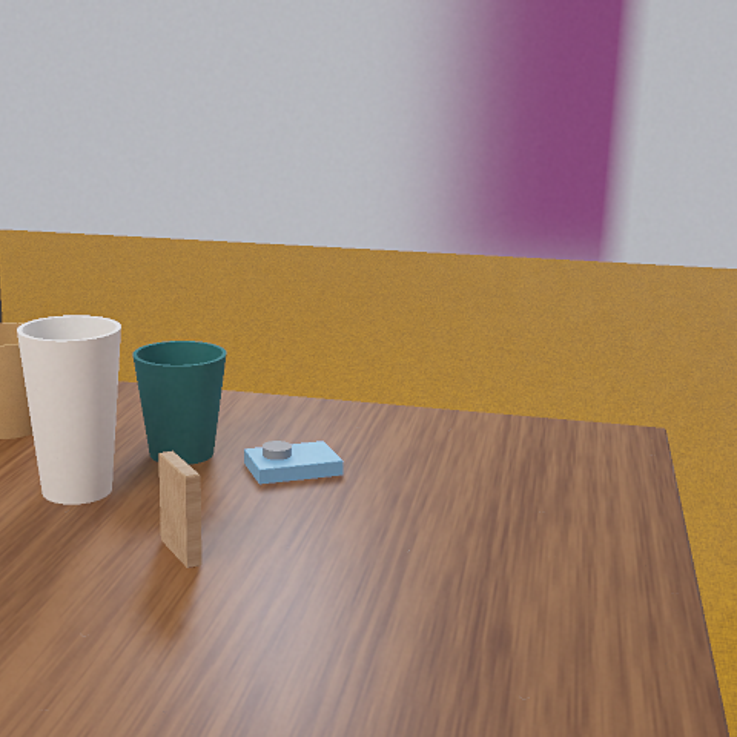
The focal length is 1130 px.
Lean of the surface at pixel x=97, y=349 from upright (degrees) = 5
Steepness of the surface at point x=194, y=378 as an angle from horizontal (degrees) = 82
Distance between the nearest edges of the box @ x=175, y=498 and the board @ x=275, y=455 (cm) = 10.0
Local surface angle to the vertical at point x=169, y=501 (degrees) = 0
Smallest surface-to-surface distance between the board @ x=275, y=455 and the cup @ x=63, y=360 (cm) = 9.7
